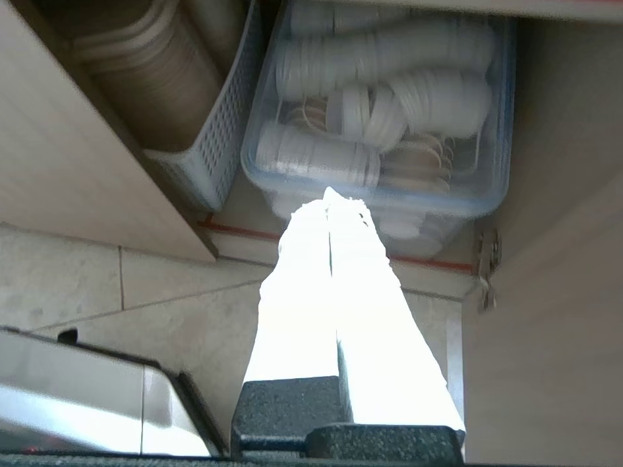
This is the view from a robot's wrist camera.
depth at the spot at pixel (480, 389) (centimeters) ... 55.7
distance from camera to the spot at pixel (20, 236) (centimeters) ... 82.3
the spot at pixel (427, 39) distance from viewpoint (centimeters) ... 56.9
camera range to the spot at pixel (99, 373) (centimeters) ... 46.4
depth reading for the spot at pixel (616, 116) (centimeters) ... 31.4
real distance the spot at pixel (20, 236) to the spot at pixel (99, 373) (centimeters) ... 52.4
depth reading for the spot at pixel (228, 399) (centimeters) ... 69.2
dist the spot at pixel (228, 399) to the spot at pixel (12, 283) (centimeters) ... 48.3
